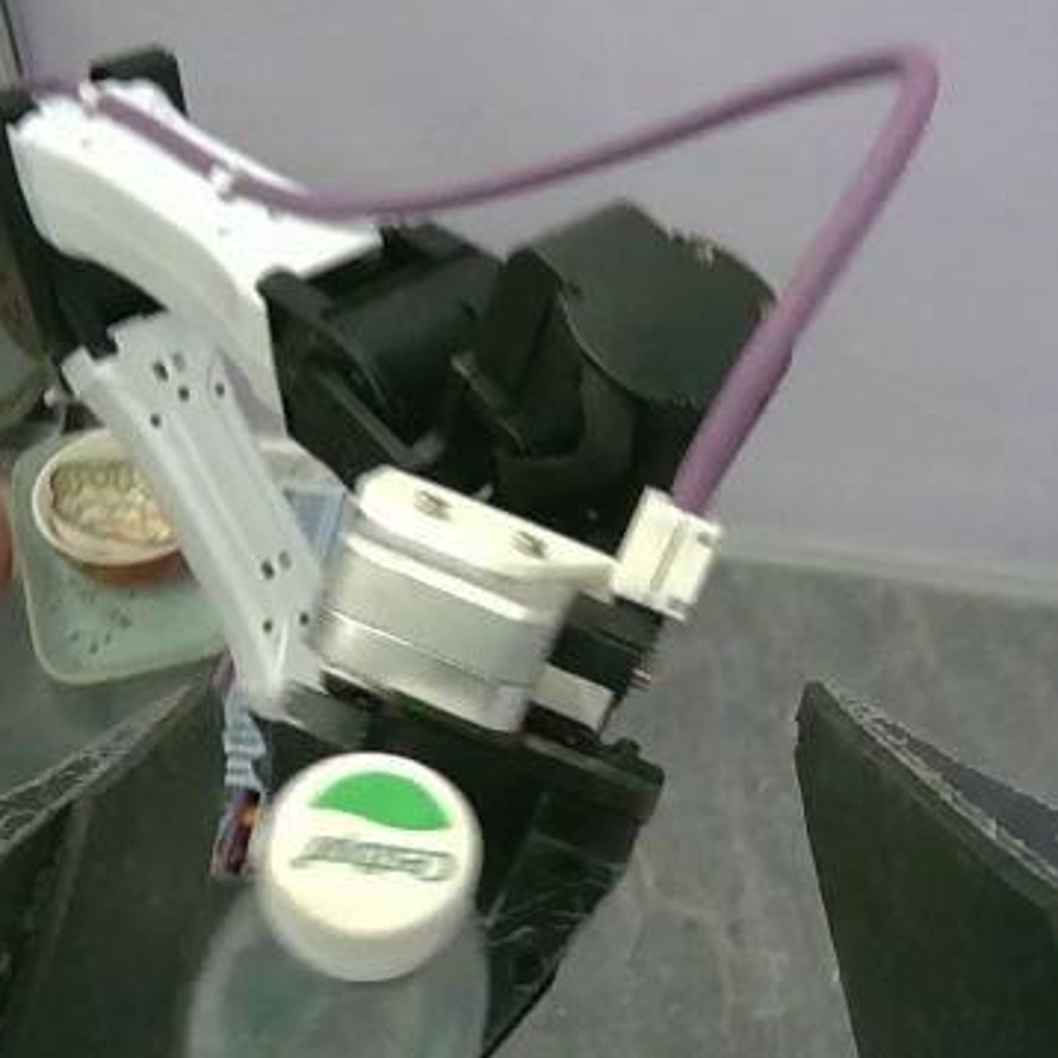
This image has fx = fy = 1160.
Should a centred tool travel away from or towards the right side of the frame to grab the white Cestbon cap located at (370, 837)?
away from

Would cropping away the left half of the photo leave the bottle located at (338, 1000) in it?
no

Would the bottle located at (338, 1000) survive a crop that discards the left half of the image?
no

